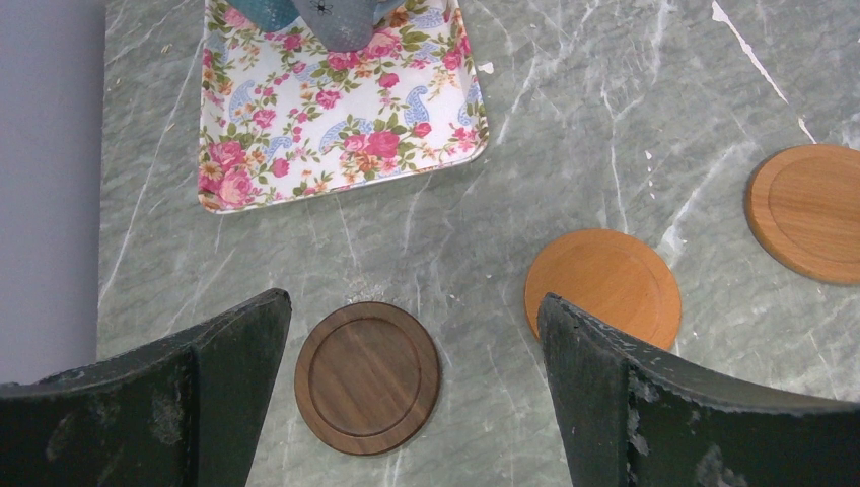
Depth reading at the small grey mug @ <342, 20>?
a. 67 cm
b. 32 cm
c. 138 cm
b.
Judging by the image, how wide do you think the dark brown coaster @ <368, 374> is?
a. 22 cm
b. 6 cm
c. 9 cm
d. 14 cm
c.
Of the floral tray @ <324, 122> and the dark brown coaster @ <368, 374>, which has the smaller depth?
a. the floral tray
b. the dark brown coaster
b.
